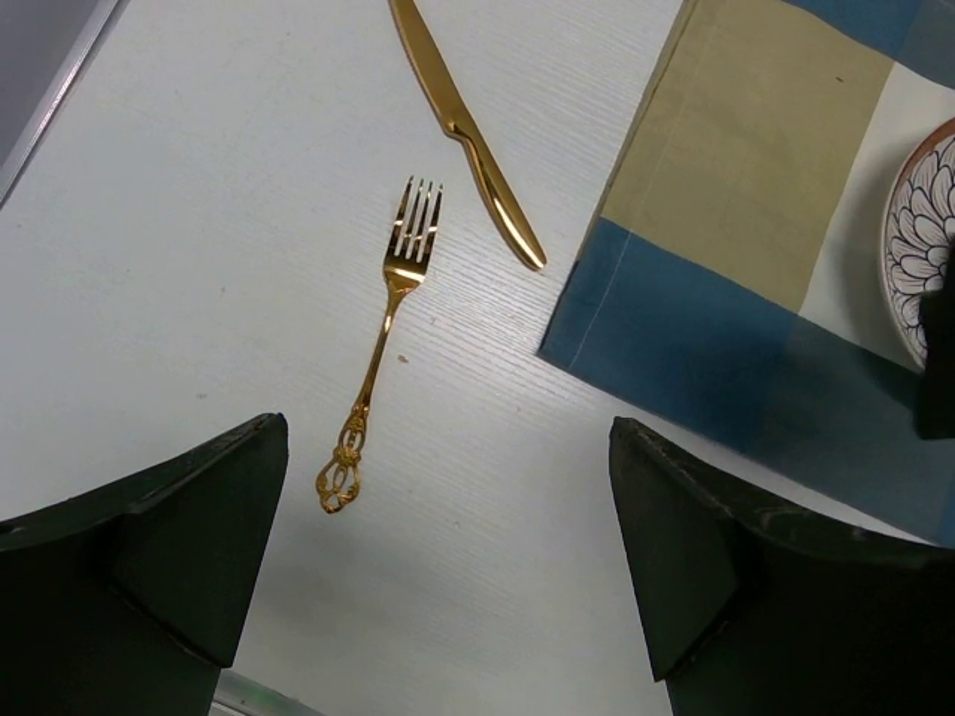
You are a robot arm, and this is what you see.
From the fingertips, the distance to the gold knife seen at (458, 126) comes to 27.4 cm.
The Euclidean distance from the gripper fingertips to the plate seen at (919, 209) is 40.7 cm.
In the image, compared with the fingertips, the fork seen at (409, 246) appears higher.
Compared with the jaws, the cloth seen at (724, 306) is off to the right.
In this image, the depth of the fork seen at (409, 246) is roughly 36.1 cm.
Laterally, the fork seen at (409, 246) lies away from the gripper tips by 3.1 cm to the left.
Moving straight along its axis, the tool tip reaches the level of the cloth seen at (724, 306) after 18.6 cm.
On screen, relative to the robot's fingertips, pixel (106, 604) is lower.
